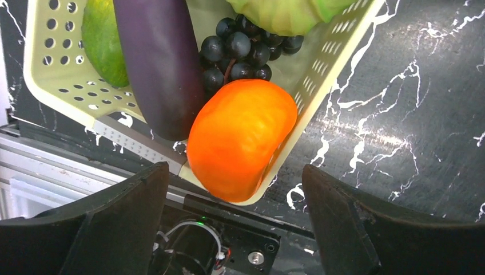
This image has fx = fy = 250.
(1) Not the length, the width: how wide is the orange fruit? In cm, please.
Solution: 5.3 cm
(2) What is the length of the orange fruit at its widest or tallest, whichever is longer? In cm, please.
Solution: 7.8 cm
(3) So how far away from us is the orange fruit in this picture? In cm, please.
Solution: 13.6 cm
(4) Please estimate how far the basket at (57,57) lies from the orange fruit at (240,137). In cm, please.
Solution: 16.9 cm
